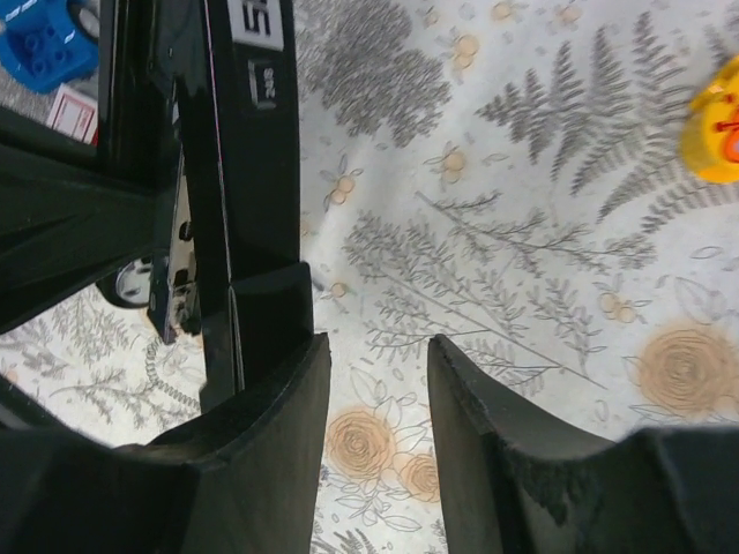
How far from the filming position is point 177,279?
0.558ft

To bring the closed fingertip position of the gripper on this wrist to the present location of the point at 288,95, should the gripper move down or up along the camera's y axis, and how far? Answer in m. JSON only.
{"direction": "up", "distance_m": 0.061}

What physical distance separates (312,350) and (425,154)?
170mm

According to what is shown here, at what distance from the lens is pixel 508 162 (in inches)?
10.06

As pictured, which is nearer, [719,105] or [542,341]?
[719,105]

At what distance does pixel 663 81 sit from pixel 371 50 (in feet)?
0.485

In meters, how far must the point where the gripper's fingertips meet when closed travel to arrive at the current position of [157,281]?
0.082

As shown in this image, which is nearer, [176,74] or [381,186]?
[176,74]

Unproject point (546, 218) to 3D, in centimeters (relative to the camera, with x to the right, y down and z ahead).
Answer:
(9.0, -3.0, 25.1)

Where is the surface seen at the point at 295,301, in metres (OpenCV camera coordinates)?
(-0.019, 0.006, 0.127)

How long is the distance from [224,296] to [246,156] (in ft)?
0.112

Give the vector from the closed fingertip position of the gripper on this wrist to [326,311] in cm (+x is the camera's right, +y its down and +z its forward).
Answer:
(-2.7, -0.1, 13.5)

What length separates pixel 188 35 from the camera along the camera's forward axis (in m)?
0.112

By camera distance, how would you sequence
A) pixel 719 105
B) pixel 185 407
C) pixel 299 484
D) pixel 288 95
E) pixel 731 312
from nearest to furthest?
pixel 299 484 → pixel 288 95 → pixel 719 105 → pixel 731 312 → pixel 185 407

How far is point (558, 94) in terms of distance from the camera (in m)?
0.248

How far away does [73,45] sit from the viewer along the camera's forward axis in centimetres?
29.7

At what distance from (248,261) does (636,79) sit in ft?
0.715

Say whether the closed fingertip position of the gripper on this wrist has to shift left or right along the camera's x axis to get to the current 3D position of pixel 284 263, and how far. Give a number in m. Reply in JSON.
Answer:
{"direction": "left", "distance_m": 0.023}

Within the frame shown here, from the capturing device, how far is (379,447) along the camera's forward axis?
27.8 cm

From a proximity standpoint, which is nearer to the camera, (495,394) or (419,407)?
(495,394)

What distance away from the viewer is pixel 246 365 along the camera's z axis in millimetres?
125

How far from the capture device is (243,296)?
12.1 cm

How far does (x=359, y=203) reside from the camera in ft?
0.909

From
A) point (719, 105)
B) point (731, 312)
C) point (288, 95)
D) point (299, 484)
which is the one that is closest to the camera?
point (299, 484)

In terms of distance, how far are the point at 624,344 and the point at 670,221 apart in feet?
0.209

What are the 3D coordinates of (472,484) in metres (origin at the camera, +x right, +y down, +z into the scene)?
(0.015, 0.030, 0.072)

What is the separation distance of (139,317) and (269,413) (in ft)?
0.867
